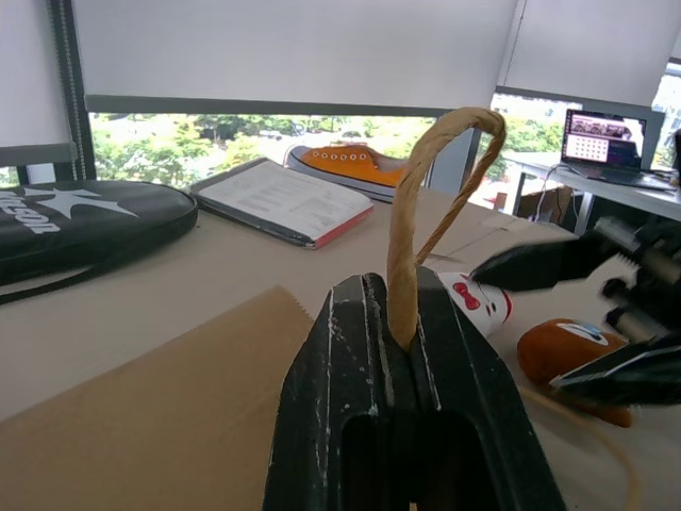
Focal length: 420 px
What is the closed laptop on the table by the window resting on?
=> The laptop is actually open, on a white table.
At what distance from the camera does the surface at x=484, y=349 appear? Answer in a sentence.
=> It's about 0.065 metres away.
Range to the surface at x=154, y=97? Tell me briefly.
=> Estimated at 0.740 metres.
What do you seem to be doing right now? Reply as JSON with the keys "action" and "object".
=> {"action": "gripping", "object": "twisted brown paper handle"}
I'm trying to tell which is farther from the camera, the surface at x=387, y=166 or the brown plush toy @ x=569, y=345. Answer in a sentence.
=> That would be the surface at x=387, y=166.
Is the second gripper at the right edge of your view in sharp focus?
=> No, it's somewhat blurry.
